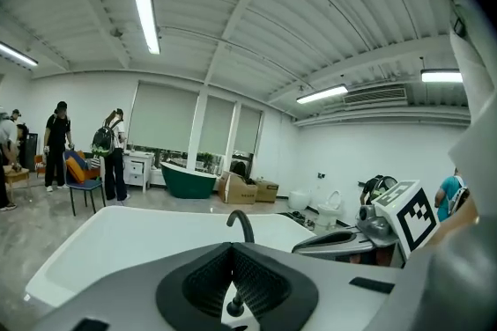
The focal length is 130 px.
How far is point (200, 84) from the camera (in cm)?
277.3
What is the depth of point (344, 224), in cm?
237.9
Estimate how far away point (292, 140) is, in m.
3.817
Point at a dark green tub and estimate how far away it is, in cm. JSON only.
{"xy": [187, 180], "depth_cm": 250.4}
